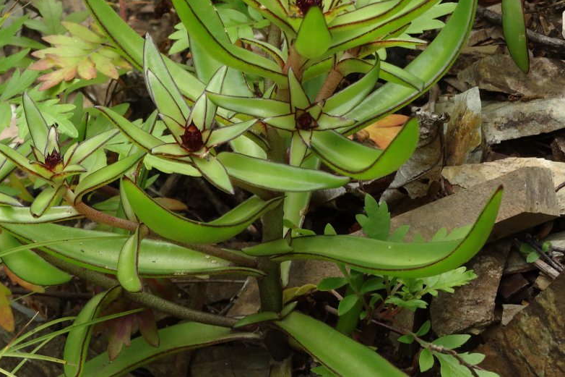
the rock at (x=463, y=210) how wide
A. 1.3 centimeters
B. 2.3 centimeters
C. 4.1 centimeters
C
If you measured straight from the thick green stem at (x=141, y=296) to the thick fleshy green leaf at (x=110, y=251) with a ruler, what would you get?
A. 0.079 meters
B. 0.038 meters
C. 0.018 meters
B
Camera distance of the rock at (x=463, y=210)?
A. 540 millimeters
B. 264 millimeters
A
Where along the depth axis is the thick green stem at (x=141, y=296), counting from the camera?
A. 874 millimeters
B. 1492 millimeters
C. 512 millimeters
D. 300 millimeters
C
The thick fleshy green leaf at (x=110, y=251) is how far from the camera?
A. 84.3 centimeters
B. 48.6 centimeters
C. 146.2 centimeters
B
